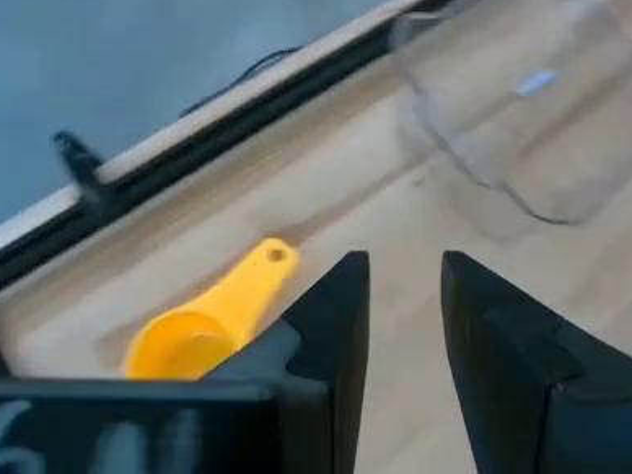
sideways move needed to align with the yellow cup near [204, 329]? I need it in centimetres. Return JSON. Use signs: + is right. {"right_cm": -11.6}
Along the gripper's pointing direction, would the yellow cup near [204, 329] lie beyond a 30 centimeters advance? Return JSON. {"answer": false}
